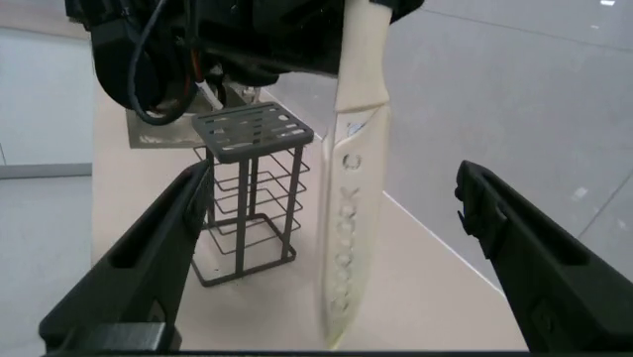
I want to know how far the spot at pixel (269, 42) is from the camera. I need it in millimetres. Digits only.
186
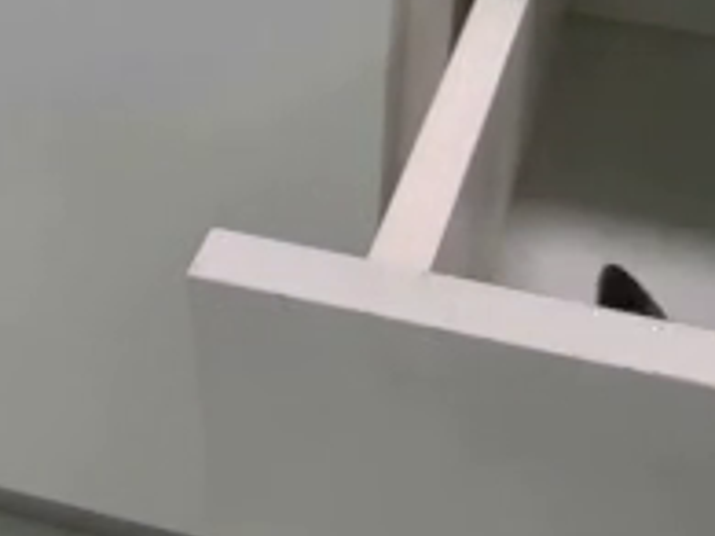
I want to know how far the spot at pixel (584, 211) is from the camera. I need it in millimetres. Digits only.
541
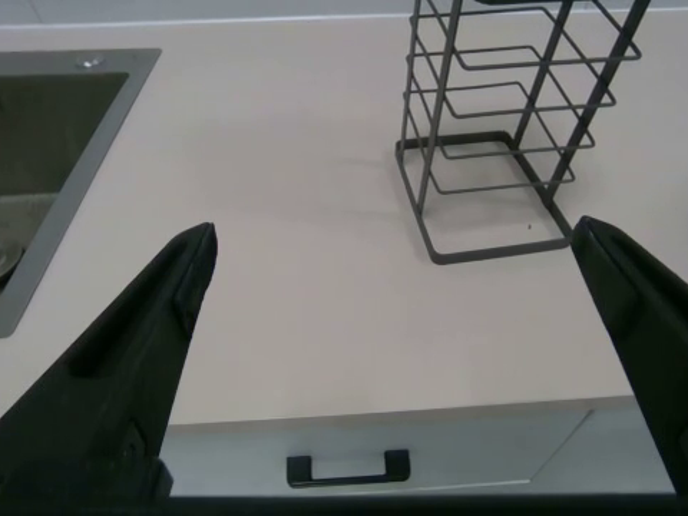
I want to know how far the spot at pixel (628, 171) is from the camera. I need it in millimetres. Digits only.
429
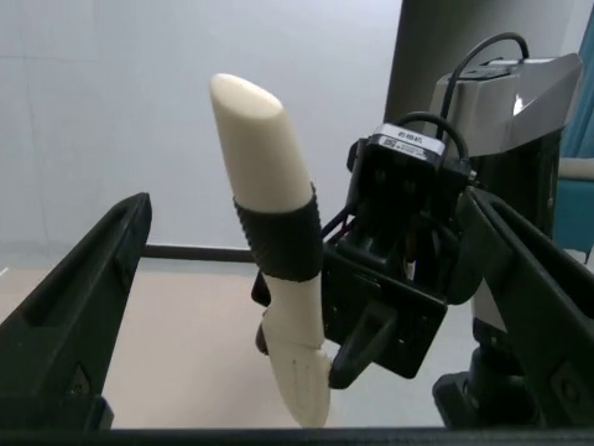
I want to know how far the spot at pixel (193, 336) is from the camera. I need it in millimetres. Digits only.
698
